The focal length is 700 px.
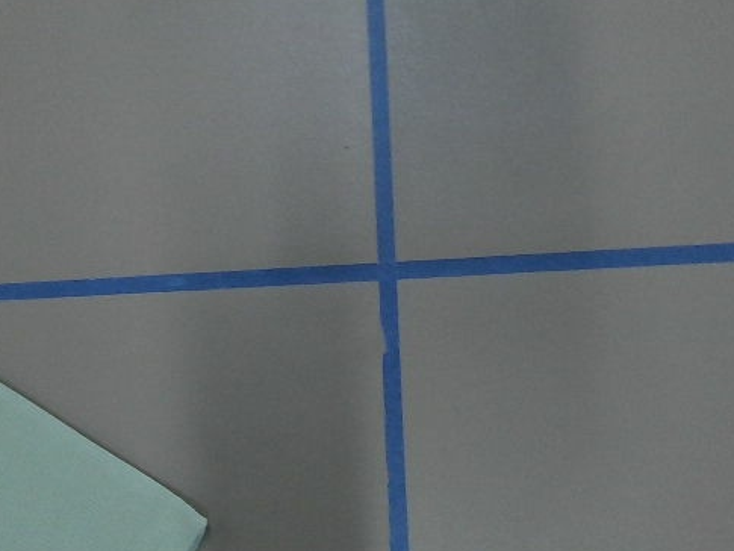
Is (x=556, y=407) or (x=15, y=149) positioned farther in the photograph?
(x=15, y=149)

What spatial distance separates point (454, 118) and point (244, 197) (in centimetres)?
12.7

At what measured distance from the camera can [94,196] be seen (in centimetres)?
41.0

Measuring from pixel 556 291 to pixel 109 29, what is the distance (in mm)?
303

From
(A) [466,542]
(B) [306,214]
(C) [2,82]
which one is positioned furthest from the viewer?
(C) [2,82]

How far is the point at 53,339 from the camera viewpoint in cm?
40.1

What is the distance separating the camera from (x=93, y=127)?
16.38 inches

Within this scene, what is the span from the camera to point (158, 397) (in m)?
0.391

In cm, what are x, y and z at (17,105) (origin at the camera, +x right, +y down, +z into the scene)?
(-21.1, -10.3, 42.2)

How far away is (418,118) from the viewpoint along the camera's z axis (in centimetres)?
39.8

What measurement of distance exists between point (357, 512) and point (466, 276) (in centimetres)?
14.1

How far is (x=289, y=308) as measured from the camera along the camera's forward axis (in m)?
0.391

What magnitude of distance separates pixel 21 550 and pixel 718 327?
1.311ft

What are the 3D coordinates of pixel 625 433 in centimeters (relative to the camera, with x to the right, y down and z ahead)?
(13.5, 8.3, 36.5)

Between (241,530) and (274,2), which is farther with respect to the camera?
(274,2)

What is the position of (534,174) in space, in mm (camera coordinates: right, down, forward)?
(92, -55, 387)

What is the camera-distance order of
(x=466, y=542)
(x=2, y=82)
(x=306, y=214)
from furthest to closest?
(x=2, y=82)
(x=306, y=214)
(x=466, y=542)

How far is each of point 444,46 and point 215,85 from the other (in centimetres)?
13.4

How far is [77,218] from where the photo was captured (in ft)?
1.343

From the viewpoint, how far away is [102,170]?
41.2 cm

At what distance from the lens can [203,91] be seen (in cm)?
41.2

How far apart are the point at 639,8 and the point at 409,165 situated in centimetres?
15.3
